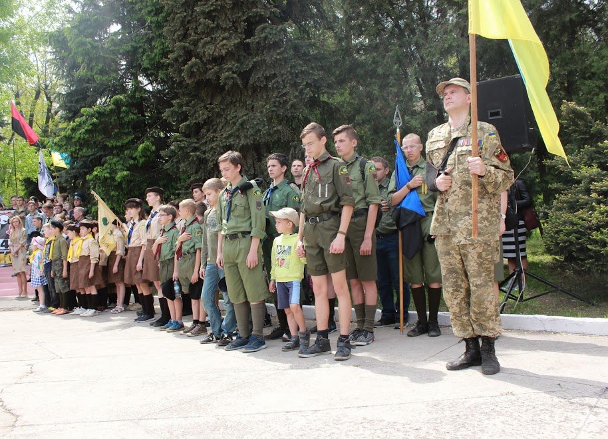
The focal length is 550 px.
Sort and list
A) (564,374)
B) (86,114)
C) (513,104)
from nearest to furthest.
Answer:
(564,374), (513,104), (86,114)

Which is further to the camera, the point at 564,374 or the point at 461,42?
the point at 461,42

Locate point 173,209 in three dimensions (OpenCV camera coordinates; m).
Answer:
(-1.93, -0.15, 8.15)

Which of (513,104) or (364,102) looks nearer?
(513,104)

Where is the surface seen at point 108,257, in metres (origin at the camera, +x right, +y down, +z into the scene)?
(-3.71, 0.71, 10.42)

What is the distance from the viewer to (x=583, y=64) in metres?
9.53

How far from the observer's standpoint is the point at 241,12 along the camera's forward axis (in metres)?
11.3

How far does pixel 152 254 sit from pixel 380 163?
3.99 metres

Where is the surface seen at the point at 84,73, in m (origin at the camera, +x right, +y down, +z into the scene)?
(-5.13, -3.42, 12.86)

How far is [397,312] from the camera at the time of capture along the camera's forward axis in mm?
7336

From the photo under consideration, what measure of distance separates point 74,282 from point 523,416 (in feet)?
29.6

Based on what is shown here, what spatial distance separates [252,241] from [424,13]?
790 cm

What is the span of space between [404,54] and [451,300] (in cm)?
803

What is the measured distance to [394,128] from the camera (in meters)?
11.3

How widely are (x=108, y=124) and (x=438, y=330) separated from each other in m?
9.74

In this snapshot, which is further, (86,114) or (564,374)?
(86,114)

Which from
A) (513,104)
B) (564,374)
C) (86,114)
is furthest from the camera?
(86,114)

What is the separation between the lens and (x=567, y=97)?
32.2 ft

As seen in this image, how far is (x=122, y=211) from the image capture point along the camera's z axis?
43.3ft

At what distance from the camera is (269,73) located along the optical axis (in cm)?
1121

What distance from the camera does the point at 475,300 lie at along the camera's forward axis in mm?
4516

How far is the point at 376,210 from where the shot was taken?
5.95 m

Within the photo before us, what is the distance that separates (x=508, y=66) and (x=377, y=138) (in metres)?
2.93
